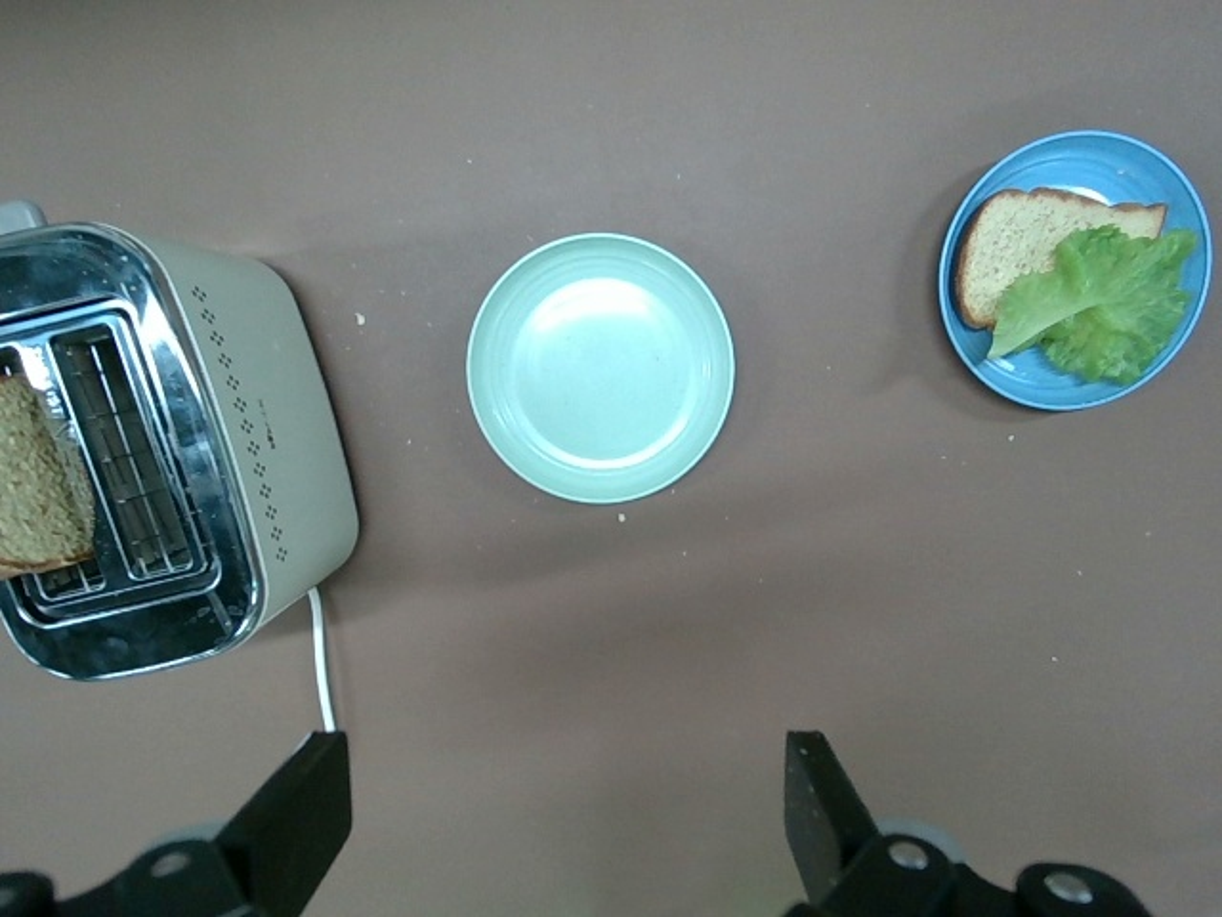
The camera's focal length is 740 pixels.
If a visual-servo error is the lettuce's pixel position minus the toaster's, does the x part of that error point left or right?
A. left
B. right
B.
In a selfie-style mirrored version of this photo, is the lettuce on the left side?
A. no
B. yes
B.
